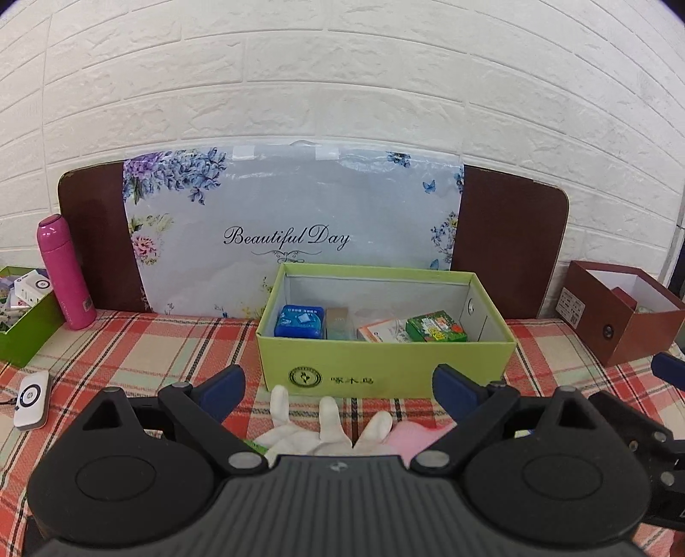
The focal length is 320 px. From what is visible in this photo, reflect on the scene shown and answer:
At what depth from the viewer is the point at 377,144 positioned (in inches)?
15.51

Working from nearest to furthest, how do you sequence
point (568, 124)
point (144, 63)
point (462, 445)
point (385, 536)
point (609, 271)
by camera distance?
point (385, 536)
point (462, 445)
point (144, 63)
point (568, 124)
point (609, 271)

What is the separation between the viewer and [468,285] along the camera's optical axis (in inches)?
17.55

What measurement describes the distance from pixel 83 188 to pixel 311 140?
1.238 ft

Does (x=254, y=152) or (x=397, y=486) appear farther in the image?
(x=254, y=152)

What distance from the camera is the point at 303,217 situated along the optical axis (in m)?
0.414

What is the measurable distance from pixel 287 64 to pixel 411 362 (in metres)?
0.393

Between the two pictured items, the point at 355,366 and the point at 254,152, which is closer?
the point at 355,366

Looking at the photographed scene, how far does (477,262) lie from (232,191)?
37.1 cm

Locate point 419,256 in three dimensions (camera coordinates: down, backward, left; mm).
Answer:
(-48, -447, -117)

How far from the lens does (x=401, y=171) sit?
390 millimetres

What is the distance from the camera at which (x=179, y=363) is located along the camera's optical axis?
37.9cm

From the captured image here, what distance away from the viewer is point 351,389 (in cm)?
34.4

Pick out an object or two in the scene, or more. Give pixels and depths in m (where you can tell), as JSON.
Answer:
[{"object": "orange-and-white carton", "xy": [379, 331], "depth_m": 0.430}, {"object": "white gadget", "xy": [31, 398]}, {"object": "blue packet", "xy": [299, 321], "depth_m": 0.383}, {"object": "pink flask", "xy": [64, 274], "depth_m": 0.371}, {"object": "small clear-wrapped tan box", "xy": [338, 321]}, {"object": "green printed carton", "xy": [436, 327], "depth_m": 0.395}]

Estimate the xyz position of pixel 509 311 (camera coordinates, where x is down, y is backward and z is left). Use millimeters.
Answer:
(38, -506, -304)

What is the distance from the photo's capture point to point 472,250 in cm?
45.0

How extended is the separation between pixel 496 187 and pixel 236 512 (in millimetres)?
475

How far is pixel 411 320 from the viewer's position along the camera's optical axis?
41.0cm
